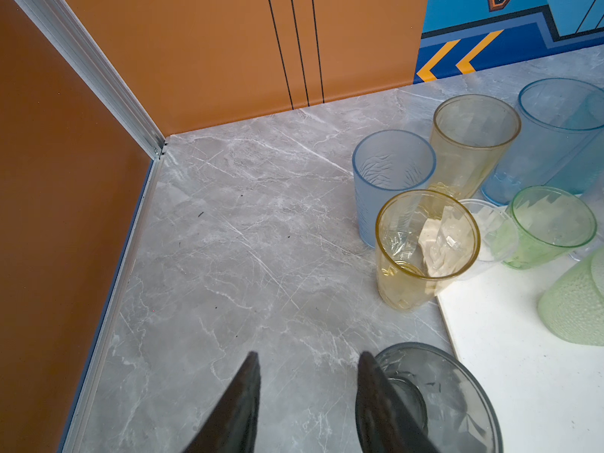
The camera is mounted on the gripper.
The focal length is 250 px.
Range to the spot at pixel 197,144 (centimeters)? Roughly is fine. About 56 centimeters.
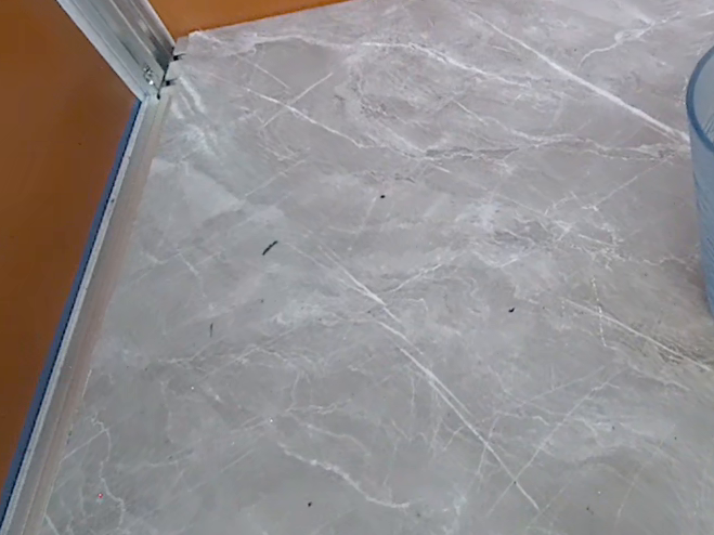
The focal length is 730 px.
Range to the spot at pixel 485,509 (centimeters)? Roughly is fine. About 36 centimeters.
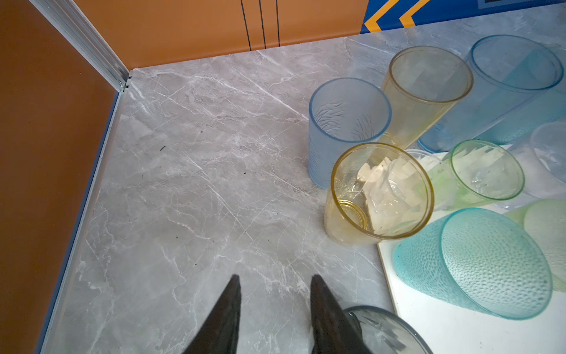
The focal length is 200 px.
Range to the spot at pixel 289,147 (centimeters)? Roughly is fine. About 36 centimeters.
